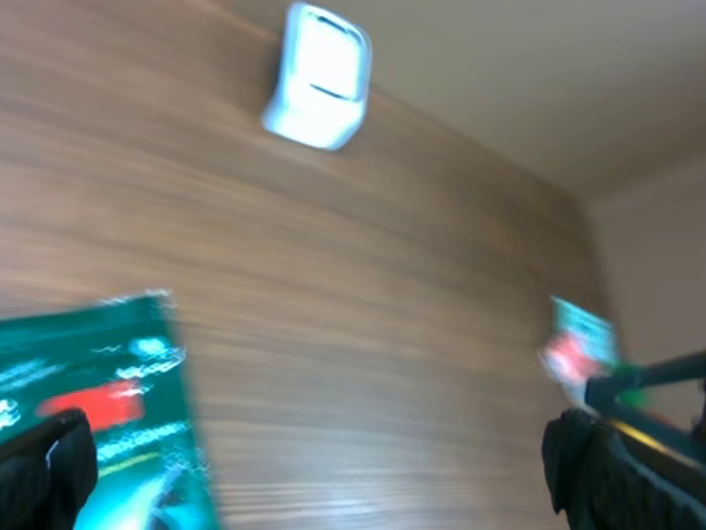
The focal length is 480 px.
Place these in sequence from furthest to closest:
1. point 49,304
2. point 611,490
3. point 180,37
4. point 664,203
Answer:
point 664,203 > point 180,37 > point 49,304 > point 611,490

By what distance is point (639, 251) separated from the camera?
35.73 inches

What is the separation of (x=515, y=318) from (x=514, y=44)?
373 mm

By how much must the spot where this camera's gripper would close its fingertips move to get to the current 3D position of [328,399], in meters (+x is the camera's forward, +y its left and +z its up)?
(0.364, 0.017, -0.096)

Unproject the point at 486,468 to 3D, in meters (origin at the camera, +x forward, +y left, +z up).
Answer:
(0.564, -0.155, -0.238)

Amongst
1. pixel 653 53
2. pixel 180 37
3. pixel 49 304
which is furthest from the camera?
pixel 653 53

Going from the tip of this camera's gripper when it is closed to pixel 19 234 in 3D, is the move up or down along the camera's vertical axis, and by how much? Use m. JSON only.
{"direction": "up", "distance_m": 0.056}

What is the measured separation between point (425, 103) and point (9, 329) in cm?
60.5

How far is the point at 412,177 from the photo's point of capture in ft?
2.20

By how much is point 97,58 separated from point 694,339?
0.94 meters

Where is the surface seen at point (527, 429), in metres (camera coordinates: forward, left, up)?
(0.637, -0.228, -0.216)

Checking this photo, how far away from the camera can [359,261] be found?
1.803ft

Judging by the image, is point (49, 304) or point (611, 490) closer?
point (611, 490)

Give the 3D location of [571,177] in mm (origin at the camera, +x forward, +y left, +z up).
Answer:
(915, -408, 164)

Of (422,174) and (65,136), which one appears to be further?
(422,174)

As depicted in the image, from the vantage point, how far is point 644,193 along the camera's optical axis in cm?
91.7

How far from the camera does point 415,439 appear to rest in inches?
20.13

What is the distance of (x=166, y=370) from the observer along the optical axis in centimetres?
37.0

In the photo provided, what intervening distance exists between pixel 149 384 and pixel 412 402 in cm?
28.4

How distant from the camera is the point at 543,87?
0.70m

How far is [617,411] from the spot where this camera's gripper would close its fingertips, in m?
0.23

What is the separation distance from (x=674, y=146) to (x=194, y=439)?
87.5 cm

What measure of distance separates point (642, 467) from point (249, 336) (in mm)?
382

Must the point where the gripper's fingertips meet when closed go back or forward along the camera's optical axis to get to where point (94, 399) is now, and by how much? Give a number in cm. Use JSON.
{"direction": "forward", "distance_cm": 23.3}

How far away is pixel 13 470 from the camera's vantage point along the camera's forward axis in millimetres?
69

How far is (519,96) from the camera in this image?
71.0 cm

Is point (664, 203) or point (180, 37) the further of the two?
point (664, 203)
